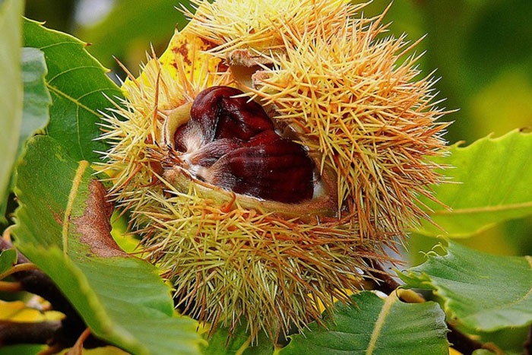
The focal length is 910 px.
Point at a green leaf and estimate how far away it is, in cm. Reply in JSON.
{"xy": [73, 90], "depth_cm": 21.0}
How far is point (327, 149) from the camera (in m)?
0.170
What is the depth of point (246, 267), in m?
0.170
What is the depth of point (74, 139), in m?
0.211
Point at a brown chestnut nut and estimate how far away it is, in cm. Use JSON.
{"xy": [242, 149], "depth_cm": 17.8}
